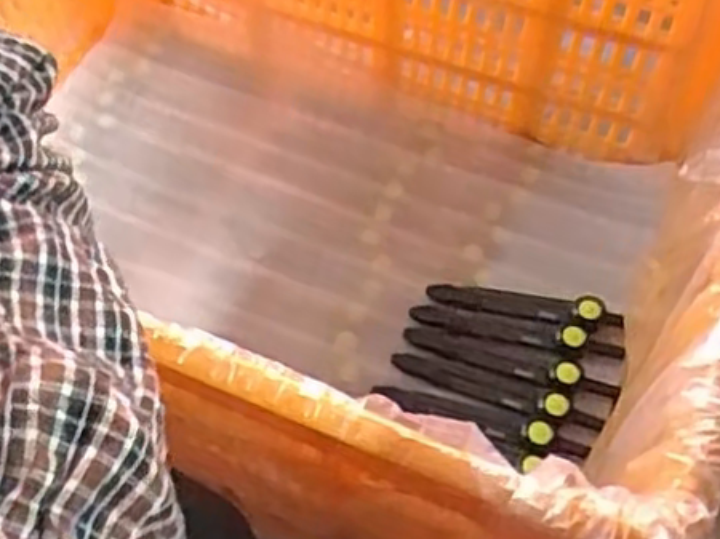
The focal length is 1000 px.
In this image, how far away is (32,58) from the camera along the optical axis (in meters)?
0.305

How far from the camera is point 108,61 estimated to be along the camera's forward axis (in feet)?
2.455

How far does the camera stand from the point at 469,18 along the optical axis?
2.128ft

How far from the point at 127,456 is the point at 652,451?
0.237 m

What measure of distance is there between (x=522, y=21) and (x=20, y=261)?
0.455m

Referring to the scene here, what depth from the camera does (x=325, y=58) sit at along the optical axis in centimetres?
74.2

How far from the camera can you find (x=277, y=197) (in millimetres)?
694

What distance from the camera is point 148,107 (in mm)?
735

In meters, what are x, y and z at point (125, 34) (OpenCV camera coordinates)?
(-0.185, -0.185, 0.766)

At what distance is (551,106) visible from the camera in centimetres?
68.5

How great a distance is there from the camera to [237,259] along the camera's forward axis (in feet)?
2.206

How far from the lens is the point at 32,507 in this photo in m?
0.193

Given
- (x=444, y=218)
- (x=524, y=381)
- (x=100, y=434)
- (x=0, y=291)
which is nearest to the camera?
(x=100, y=434)

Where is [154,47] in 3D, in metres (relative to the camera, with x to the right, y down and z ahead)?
(-0.161, -0.174, 0.763)

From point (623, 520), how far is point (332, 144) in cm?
40.8

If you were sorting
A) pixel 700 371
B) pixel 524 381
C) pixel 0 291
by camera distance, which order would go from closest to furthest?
pixel 0 291
pixel 700 371
pixel 524 381

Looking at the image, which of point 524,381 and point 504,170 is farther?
point 504,170

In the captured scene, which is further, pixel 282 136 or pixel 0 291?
pixel 282 136

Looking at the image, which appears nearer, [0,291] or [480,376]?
[0,291]

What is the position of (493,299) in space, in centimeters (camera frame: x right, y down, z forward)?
(8.5, 1.9, 64.5)

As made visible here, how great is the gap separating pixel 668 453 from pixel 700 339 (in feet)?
0.165

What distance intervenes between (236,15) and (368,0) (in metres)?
0.119

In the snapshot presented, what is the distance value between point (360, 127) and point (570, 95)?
0.148m
